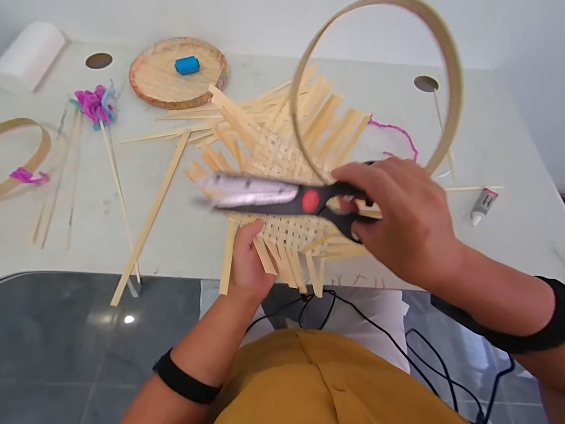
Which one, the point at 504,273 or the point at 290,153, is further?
the point at 290,153

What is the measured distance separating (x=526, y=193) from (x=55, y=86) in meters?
1.01

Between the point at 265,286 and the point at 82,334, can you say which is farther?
the point at 82,334

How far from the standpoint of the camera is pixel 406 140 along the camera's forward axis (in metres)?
0.50

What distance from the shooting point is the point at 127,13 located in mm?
788

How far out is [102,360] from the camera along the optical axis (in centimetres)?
94.0

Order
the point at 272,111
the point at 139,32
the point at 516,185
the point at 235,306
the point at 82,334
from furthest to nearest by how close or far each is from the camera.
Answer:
the point at 82,334 > the point at 139,32 > the point at 516,185 > the point at 272,111 > the point at 235,306

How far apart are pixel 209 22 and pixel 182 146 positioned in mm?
747

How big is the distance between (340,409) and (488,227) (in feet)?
1.35

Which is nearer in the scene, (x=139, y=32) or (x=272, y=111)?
(x=272, y=111)

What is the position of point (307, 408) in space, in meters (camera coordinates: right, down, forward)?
(0.023, 0.181, 0.223)

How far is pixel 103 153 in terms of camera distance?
0.47 m

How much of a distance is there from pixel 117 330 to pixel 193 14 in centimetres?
125.7

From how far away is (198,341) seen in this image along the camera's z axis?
0.30 m

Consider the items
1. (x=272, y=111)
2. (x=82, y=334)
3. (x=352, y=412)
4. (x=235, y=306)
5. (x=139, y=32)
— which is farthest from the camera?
(x=82, y=334)

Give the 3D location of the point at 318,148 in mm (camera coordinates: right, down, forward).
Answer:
(60, -107, 405)

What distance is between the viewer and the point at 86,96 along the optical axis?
1.588 ft

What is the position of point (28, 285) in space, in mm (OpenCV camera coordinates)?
(-1078, 310, 1022)

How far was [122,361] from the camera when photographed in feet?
3.19

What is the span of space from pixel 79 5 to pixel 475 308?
1164 mm

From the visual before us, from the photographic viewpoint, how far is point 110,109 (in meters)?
0.50

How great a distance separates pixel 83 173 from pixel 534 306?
658mm

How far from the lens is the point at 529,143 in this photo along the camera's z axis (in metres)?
0.49
